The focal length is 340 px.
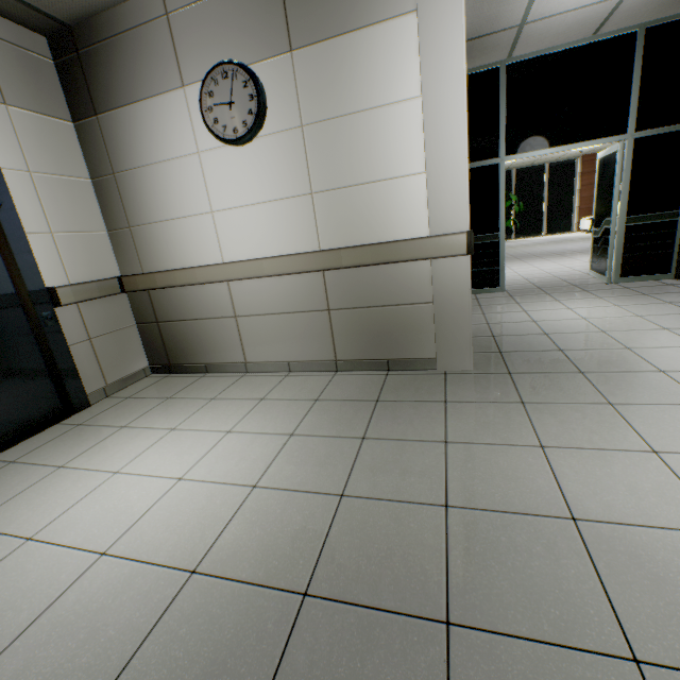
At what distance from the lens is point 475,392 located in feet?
8.31

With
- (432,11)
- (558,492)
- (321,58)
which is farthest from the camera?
(321,58)

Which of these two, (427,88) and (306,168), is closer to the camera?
(427,88)

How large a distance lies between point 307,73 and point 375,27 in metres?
0.56

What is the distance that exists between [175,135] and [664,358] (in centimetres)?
446

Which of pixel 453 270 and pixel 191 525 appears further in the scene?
pixel 453 270

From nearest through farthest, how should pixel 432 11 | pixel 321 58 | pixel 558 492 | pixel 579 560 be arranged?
1. pixel 579 560
2. pixel 558 492
3. pixel 432 11
4. pixel 321 58

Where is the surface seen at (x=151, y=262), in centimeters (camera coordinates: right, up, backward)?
(-195, 80, -352)

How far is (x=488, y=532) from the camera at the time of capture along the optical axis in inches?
54.9

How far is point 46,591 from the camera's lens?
55.4 inches

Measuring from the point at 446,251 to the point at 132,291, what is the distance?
3218mm

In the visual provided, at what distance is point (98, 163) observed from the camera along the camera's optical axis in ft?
10.9

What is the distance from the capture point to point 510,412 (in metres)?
2.21

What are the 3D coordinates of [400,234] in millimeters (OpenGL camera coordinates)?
(487, 858, -2760)

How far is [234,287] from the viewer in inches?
131

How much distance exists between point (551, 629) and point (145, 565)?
1550 mm

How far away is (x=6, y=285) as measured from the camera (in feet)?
9.22

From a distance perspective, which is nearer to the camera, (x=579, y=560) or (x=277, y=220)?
(x=579, y=560)

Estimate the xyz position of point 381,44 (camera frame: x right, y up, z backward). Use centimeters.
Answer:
(30, 209, -240)

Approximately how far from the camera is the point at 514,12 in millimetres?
3674

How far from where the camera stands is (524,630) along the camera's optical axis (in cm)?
105

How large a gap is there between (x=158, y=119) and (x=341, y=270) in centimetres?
211

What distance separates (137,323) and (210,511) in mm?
2863
